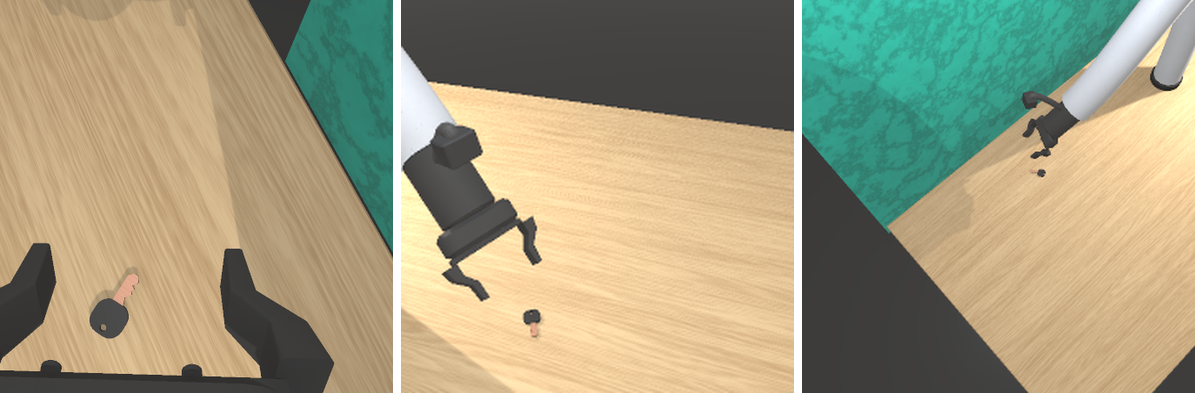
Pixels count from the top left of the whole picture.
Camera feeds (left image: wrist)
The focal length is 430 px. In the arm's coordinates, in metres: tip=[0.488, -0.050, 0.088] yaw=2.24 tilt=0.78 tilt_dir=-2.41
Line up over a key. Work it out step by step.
Key: pixel (113, 310)
Where the gripper would land, going straight down: (160, 271)
Error right in the picture ≈ -0.028 m
Error up in the picture ≈ -0.024 m
Picture right, in the arm's axes = (cos(yaw), sin(yaw)) = (cos(2.24), sin(2.24)) = (-0.620, 0.784)
Picture up, in the arm's axes = (-sin(yaw), cos(yaw)) = (-0.784, -0.620)
Move = error right · picture right + error up · picture up = -0.028 · (-0.620, 0.784) + (-0.024) · (-0.784, -0.620) = (0.036, -0.007) m
Goal = tip + move = (0.488, -0.050) + (0.036, -0.007) = (0.524, -0.057) m
Distance to move = √(0.036² + (-0.007)²) = 0.037 m
Already lined up (within 0.02 m)? 0.037 ≥ 0.02, so no
